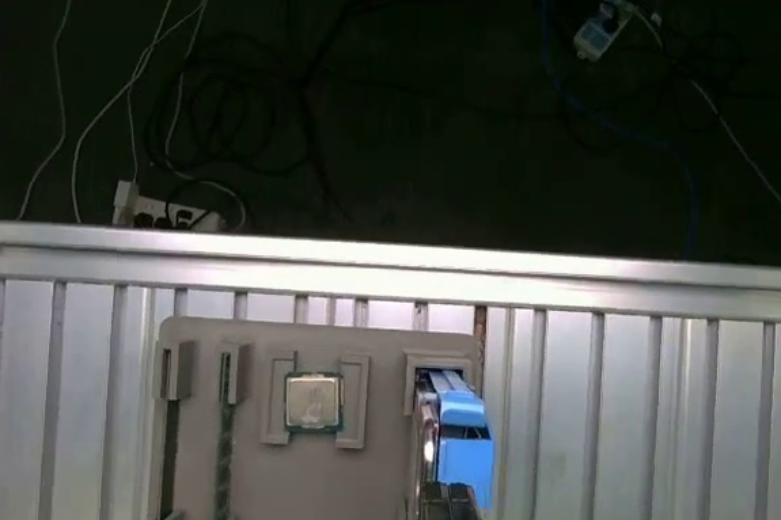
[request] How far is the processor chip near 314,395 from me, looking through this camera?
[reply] 335 mm
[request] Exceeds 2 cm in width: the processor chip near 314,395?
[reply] yes
